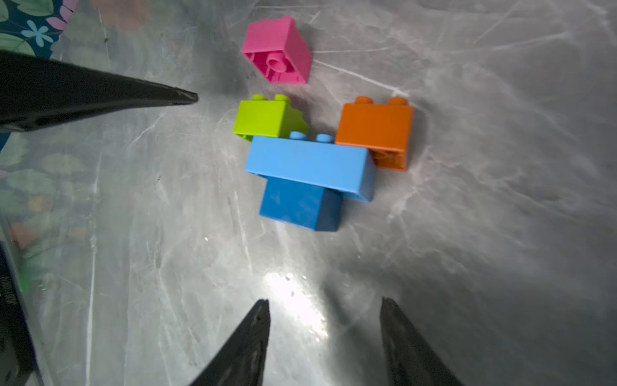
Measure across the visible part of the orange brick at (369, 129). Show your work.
Actual span ≈ 3.0 cm
Edges: (338, 126), (410, 135)
Apparent span = √((410 - 338)² + (135 - 126)²) = 73 px
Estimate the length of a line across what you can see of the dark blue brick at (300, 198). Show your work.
Actual span ≈ 1.8 cm
Edges: (295, 224), (304, 183)
Apparent span = √((304 - 295)² + (224 - 183)²) = 42 px
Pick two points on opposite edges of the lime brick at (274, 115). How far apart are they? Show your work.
Actual span ≈ 3.7 cm
Edges: (235, 119), (302, 113)
Apparent span = √((302 - 235)² + (119 - 113)²) = 67 px
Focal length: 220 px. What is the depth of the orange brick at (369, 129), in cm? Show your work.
Distance from the camera = focal length × actual span / apparent span = 220 × 3.0 / 73 = 9.0 cm
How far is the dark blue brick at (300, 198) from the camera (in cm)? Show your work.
Distance from the camera = focal length × actual span / apparent span = 220 × 1.8 / 42 = 9.4 cm
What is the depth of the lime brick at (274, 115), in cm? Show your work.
Distance from the camera = focal length × actual span / apparent span = 220 × 3.7 / 67 = 12.1 cm
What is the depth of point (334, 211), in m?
0.113
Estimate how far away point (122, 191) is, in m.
0.206
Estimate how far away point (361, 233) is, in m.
0.117
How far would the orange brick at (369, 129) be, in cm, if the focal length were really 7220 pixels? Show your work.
Distance from the camera = focal length × actual span / apparent span = 7220 × 3.0 / 73 = 296.7 cm
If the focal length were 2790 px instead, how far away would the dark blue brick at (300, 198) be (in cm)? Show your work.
Distance from the camera = focal length × actual span / apparent span = 2790 × 1.8 / 42 = 119.6 cm
